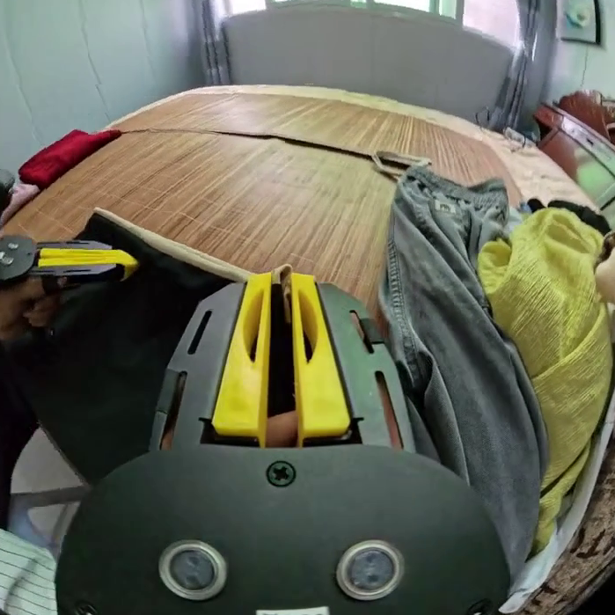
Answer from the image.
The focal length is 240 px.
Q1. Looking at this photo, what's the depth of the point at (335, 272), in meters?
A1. approximately 0.328 meters

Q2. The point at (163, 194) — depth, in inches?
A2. approximately 16.3 inches

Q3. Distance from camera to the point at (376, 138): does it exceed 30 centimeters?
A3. yes

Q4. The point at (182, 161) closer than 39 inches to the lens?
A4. yes

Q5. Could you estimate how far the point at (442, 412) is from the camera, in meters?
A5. approximately 0.159 meters

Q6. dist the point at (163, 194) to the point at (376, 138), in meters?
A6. approximately 0.599 meters

